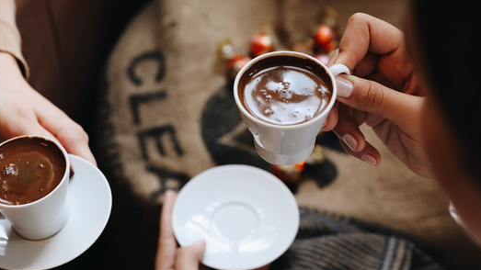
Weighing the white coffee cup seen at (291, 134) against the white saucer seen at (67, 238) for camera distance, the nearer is the white coffee cup.
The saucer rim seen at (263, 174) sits 54.7 centimeters from the camera.
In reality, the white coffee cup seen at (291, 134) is 7.4 centimeters wide.
